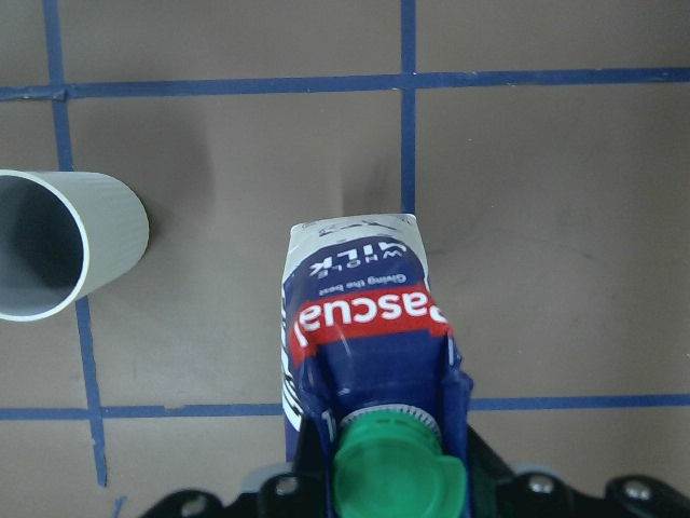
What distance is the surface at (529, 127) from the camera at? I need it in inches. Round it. Depth: 14 in.
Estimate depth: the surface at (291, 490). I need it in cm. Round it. 11 cm or so.
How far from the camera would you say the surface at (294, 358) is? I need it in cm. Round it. It's about 14 cm away.
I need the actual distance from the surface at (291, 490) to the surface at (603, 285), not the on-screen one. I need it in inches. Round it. 13 in or so.
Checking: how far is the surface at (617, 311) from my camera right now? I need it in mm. 371 mm.
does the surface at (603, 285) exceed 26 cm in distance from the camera Yes.
